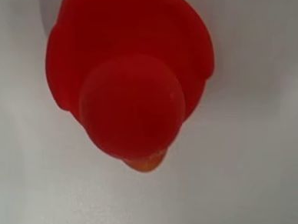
> What is the depth value of the surface at <122, 199>? Round it.
~7 inches.
> How far is the surface at <197, 191> to the surface at <140, 105>? Round it.
~2 inches.
> What's the depth of the surface at <140, 105> in this frame? Round it.
~5 inches.
> What's the depth of the surface at <84, 118> in this frame? Round it.
~5 inches.
> Estimate depth: the surface at <235, 61>. Round it.
~6 inches.
> which one closer to camera, the duck at pixel <130, 62> or the surface at <197, 191>?
The duck at pixel <130, 62>.
